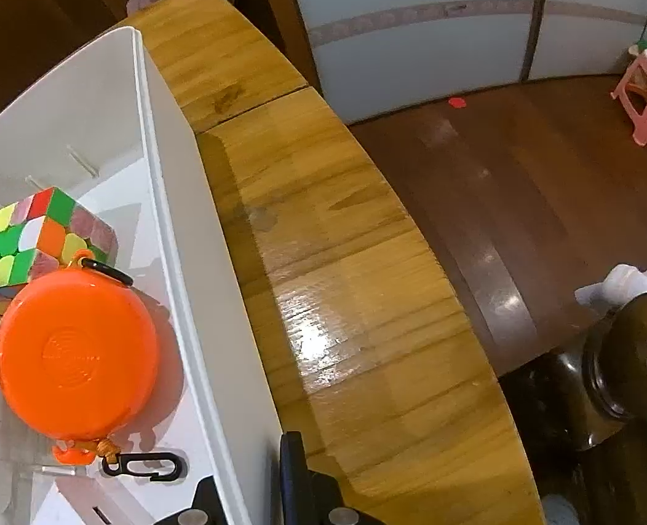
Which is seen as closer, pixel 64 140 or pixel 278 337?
pixel 278 337

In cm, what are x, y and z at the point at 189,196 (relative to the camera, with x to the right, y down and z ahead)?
(-4.7, -2.5, 13.0)

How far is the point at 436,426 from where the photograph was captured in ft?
0.459

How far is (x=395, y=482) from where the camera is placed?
0.133 meters

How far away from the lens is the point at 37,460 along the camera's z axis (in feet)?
0.492

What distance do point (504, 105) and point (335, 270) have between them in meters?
1.206

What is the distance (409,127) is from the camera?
106.3 centimetres

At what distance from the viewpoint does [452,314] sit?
0.158m

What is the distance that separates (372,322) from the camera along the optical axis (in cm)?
16.2

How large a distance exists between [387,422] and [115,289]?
0.413 ft

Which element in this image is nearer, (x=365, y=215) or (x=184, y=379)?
(x=184, y=379)

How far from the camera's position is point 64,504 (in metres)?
0.110

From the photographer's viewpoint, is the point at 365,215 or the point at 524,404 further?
the point at 524,404

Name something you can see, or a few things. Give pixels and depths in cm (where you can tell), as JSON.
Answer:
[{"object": "black clip", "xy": [142, 466], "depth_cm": 14.3}, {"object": "white bin", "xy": [200, 255]}, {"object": "colour cube", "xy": [35, 244], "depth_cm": 14.3}, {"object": "orange round case", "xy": [77, 355], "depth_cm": 12.5}]

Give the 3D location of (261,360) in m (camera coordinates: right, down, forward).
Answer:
(-0.027, 0.043, 0.161)

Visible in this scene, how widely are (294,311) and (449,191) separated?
88.8 cm

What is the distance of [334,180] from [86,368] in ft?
0.484

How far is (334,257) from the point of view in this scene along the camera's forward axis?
0.177m
